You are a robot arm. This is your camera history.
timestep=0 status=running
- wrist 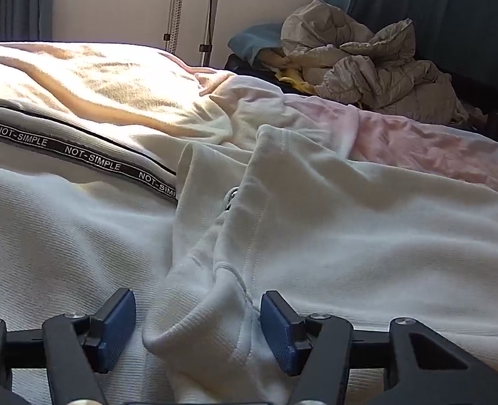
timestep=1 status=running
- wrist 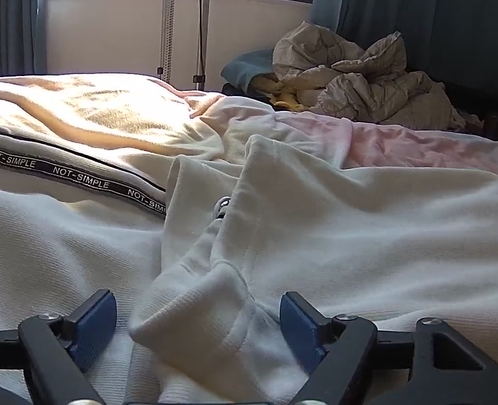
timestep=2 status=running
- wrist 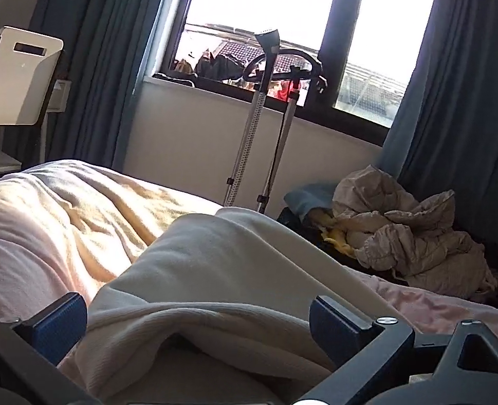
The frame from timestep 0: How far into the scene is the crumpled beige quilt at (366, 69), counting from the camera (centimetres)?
112.9 cm
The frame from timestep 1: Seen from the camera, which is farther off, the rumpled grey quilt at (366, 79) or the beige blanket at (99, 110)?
The rumpled grey quilt
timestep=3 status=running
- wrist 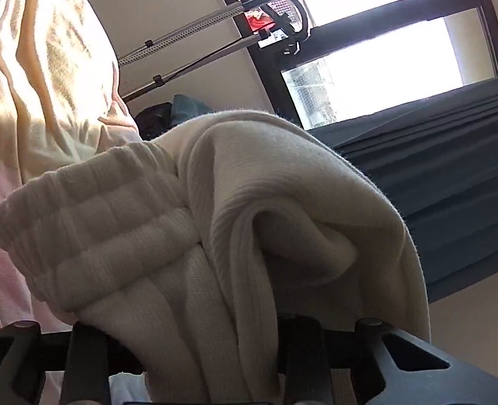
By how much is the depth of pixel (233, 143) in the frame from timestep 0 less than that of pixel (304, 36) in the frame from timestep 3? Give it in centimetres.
81.4 cm
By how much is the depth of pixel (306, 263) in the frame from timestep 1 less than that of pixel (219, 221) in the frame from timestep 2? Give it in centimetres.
14.3 cm
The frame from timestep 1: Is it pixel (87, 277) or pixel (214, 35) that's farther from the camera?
Pixel (214, 35)
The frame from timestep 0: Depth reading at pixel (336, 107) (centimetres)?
49.0 cm
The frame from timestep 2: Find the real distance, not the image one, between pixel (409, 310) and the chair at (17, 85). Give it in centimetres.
126.6 cm
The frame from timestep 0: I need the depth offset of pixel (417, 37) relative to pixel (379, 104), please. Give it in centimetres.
35.1 cm
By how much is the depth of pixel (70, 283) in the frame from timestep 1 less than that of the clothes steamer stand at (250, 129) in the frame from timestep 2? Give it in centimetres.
128.3 cm
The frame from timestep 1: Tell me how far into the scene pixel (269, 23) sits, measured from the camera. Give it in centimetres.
151.4 cm
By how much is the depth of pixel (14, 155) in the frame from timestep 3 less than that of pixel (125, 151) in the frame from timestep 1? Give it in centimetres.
4.9 cm
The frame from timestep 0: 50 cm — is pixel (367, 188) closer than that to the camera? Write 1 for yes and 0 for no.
1
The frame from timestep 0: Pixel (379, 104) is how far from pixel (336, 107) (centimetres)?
75.0 cm
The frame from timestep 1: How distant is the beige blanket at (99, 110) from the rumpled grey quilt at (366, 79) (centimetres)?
106.0 cm
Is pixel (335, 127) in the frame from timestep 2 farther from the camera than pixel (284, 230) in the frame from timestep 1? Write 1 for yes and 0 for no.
1
